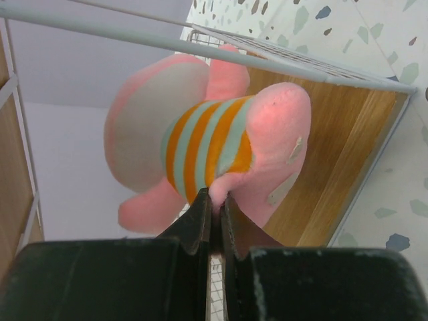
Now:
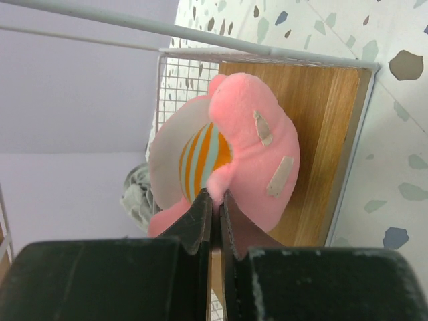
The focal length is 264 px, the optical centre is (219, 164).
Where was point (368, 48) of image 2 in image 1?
[409, 69]
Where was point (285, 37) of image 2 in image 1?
[325, 35]
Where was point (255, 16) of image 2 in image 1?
[295, 2]
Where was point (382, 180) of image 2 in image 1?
[396, 193]
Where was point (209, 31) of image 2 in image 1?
[240, 4]
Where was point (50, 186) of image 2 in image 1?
[58, 138]
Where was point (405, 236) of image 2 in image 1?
[407, 243]
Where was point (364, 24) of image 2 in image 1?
[409, 44]
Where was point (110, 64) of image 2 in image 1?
[126, 19]
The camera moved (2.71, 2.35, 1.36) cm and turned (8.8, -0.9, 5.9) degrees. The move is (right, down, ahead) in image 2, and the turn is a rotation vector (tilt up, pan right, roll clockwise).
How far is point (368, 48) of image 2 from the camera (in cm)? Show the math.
Match in image 1: (409, 69)
Lens distortion: small
Without the rotation = (409, 69) rotated by (-8.8, 0.9, -5.9) degrees = (398, 94)
Disparity in y = 94 − 48 = 46 px
Pixels from centre = 94 − 164 = -70 px
Depth = (focal length × move down − pixels from centre × move ahead) / disparity = (264 × 2.35 − (-70) × 1.36) / 46 = (620.4 − (-95.2)) / 46 = 715.6 / 46 = 15.6 cm
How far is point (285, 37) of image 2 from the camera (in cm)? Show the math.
Match in image 1: (325, 35)
Lens distortion: small
Without the rotation = (325, 35) rotated by (-8.8, 0.9, -5.9) degrees = (312, 72)
Disparity in y = 72 − 37 = 35 px
Pixels from centre = 72 − 164 = -92 px
Depth = (focal length × move down − pixels from centre × move ahead) / disparity = (264 × 2.35 − (-92) × 1.36) / 35 = (620.4 − (-125.12)) / 35 = 745.52 / 35 = 21.3 cm
